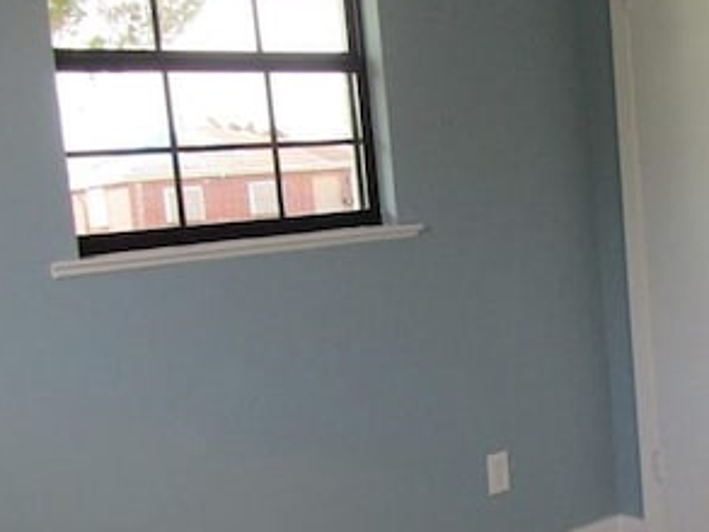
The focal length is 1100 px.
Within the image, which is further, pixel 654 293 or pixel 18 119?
pixel 654 293

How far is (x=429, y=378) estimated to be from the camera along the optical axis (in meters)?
3.28

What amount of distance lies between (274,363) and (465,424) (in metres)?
0.69

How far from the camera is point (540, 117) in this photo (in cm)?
352

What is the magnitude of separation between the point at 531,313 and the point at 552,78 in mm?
765

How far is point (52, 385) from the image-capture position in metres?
2.68

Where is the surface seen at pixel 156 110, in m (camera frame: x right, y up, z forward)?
(-0.49, 0.39, 2.90)

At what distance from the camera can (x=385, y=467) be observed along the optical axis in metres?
3.20

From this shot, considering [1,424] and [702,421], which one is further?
[702,421]

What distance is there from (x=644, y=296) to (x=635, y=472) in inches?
24.1

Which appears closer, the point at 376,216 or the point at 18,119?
the point at 18,119

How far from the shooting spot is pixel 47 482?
105 inches

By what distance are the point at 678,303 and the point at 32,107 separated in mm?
1951

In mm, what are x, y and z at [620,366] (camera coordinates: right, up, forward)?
(899, -339, 3639)

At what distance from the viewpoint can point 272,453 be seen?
300 centimetres

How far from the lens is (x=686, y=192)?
3310mm

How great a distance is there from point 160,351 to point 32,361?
0.31 meters

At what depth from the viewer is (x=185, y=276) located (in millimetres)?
2851

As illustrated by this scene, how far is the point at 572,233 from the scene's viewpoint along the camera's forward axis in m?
3.60

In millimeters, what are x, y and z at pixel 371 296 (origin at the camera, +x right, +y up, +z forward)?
(51, -87, 3158)

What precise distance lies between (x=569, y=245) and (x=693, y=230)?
44cm
